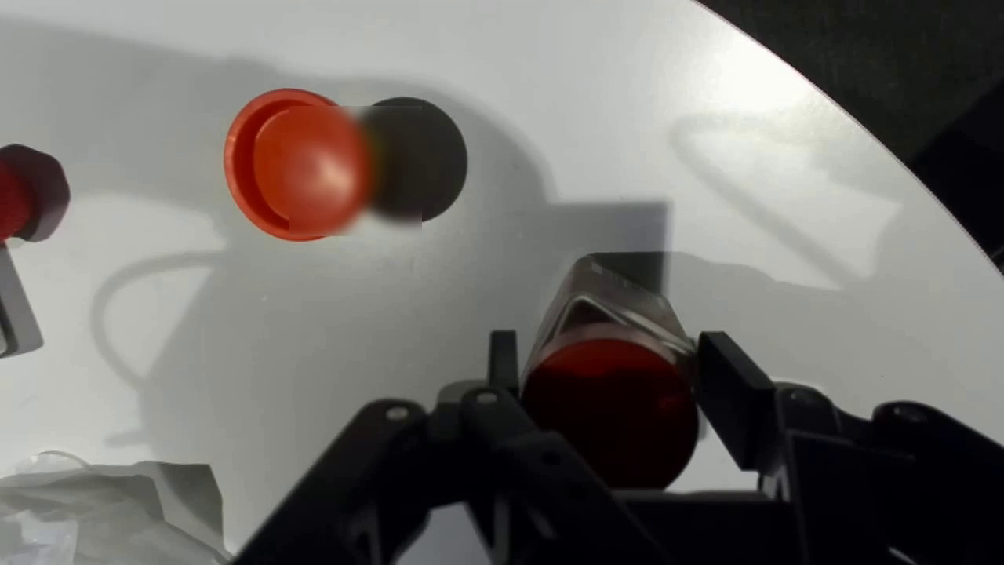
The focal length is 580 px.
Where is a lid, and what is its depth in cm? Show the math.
Pixel: (294, 151)
Opposite edges: (284, 88), (309, 239)
Size in pixels = √((309 − 284)² + (239 − 88)²) = 153 px
Real size ≈ 5.1 cm
Depth = focal length × real size ÷ size in pixels = 580 × 5.1 ÷ 153 = 19.3 cm
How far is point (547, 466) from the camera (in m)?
0.094
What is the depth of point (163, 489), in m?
0.301
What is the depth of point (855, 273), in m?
0.225
